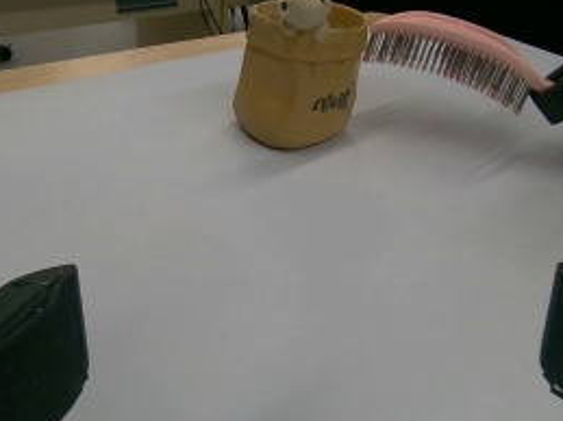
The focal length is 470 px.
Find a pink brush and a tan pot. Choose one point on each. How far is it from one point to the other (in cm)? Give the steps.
Pink brush: pixel (424, 40), depth ≈ 32.1 cm
Tan pot: pixel (298, 70), depth ≈ 28.4 cm
Offset in the image plane ≈ 9.6 cm
Depth offset = 32.1 - 28.4 = 3.7 cm
Distance = sqrt(offset in the image plane^2 + depth offset^2) = sqrt(9.6^2 + 3.7^2) = 10.3 cm
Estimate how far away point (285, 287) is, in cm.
22.4
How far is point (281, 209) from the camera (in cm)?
27.0
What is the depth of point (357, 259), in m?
0.244
